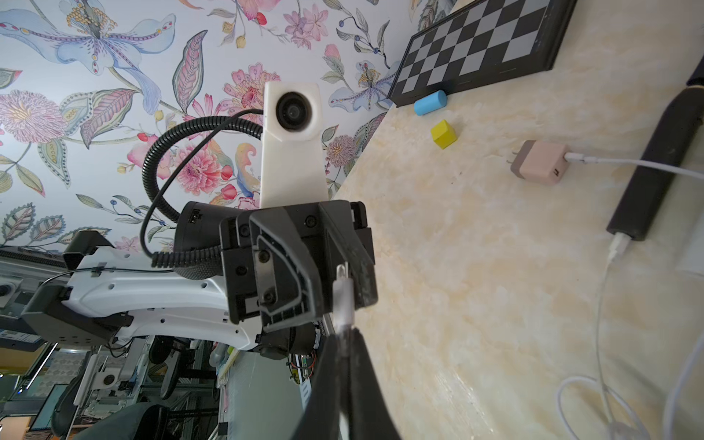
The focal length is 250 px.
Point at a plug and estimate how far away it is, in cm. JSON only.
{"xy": [541, 165], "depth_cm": 28.3}
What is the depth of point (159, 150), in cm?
17.4
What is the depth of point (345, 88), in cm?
64.4
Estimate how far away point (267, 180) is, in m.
0.147
